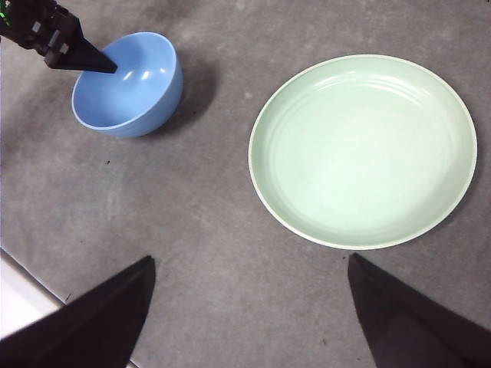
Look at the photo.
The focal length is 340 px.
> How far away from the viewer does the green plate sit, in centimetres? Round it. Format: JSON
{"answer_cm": 34}
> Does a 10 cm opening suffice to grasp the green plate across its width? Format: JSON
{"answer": false}
